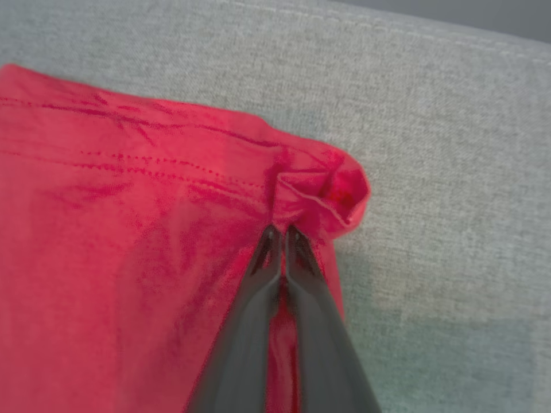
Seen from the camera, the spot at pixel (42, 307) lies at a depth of 0.104 m.
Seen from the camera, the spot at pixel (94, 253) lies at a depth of 0.107 m.
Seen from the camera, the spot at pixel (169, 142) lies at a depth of 0.111 m.
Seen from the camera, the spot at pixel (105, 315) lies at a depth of 0.105 m.
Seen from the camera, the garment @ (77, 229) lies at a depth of 0.106 m.
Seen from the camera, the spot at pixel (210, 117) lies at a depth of 0.110 m.
